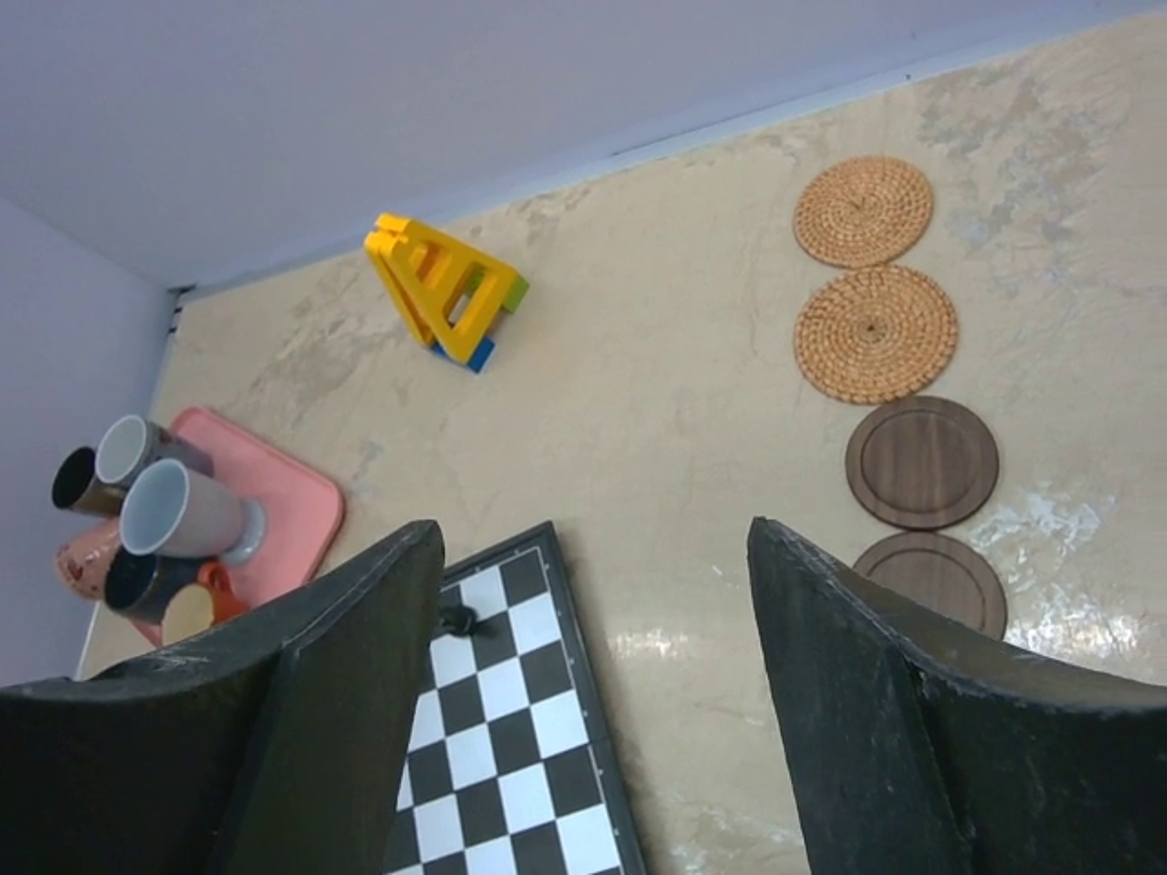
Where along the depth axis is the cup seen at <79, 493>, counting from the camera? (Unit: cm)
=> around 72.7 cm
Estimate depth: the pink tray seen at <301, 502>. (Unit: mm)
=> around 680 mm
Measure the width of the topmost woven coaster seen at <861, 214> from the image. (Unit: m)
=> around 0.097 m
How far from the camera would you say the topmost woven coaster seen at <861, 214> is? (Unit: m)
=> around 0.537 m
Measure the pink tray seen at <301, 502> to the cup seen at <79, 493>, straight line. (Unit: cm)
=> around 25.5 cm
